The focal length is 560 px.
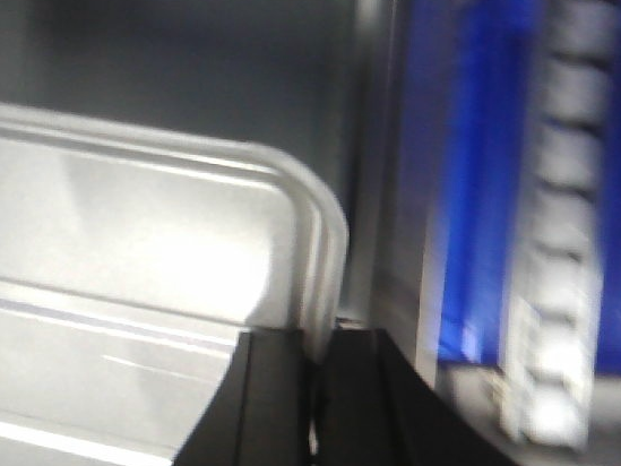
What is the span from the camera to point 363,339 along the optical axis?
0.355ft

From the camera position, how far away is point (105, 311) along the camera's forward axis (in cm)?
14.3

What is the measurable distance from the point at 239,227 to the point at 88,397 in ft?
0.231

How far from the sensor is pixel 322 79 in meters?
0.304

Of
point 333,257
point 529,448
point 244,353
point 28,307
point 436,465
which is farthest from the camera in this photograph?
point 529,448

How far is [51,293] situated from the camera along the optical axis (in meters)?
0.145

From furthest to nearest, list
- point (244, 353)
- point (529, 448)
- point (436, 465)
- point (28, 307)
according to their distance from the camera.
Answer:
point (529, 448), point (28, 307), point (244, 353), point (436, 465)

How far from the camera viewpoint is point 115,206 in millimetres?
137

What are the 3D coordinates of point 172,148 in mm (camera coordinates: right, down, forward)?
(-32, -20, 130)

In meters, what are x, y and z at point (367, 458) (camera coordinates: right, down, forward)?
(0.008, 0.031, 0.078)

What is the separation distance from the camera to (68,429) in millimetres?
155

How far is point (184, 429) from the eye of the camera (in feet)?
0.544

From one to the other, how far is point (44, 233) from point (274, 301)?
6.3 centimetres

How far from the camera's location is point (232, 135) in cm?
30.7

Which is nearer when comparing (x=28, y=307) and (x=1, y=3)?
(x=28, y=307)

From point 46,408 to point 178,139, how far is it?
8.9cm

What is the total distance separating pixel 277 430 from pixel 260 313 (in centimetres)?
4.7

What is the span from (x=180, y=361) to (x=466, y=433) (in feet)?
0.308

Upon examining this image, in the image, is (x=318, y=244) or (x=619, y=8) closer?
(x=318, y=244)

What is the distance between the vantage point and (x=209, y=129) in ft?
1.014

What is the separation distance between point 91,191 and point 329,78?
0.193 metres

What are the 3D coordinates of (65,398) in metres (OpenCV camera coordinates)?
(-0.069, 0.047, 0.160)
